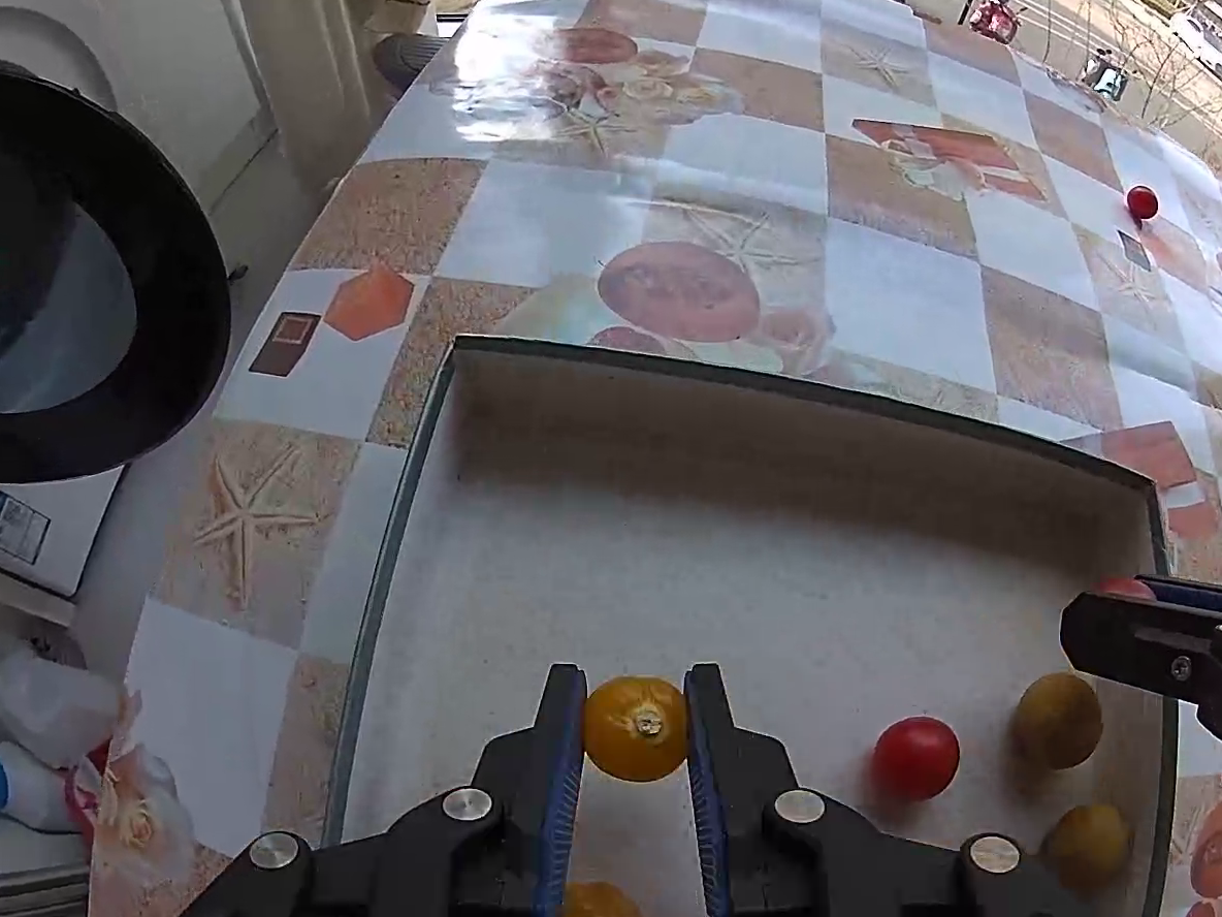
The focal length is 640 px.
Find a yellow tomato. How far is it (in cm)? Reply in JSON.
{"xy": [632, 716], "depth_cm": 11.0}
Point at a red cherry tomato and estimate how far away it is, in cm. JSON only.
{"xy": [913, 762], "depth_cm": 13.0}
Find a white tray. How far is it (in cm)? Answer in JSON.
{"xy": [873, 562], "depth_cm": 16.6}
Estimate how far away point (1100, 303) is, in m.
0.215
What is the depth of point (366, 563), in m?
0.161
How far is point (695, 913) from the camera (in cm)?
13.2
